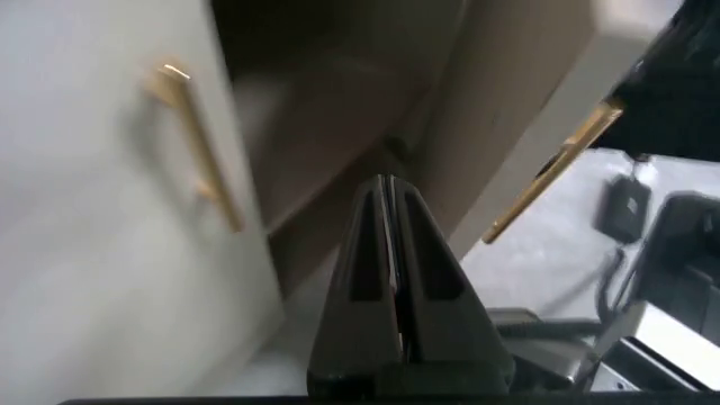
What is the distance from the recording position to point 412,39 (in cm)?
54.1

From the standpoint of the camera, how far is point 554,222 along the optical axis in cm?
89.3

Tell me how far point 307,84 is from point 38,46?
18.84 inches

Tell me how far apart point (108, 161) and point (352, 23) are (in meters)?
0.528

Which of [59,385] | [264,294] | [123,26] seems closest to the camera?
[123,26]

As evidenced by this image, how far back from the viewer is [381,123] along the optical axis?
1.758 feet

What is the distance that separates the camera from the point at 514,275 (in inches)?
32.48

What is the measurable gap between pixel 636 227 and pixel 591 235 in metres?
0.096

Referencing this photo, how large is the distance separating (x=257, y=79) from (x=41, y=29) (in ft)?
1.581

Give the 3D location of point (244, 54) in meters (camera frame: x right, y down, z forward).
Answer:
(-0.185, -0.249, 0.591)

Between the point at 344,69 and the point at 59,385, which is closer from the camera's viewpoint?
the point at 59,385

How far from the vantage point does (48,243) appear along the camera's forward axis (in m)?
0.157

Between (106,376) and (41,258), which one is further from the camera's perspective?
(106,376)

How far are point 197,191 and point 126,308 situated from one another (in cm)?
9.6

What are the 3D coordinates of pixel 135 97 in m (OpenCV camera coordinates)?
(-0.091, -0.045, 0.148)

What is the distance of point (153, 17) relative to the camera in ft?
0.440

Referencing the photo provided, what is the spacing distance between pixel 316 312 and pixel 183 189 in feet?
2.046

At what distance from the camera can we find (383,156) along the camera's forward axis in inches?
30.07

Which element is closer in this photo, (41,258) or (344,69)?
(41,258)

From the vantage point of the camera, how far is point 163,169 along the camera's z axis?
7.39 inches

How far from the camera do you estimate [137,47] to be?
5.33 inches

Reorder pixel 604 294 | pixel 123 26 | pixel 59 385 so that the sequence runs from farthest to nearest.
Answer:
1. pixel 604 294
2. pixel 59 385
3. pixel 123 26

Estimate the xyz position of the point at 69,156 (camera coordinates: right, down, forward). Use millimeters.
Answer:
(-111, -20, 139)
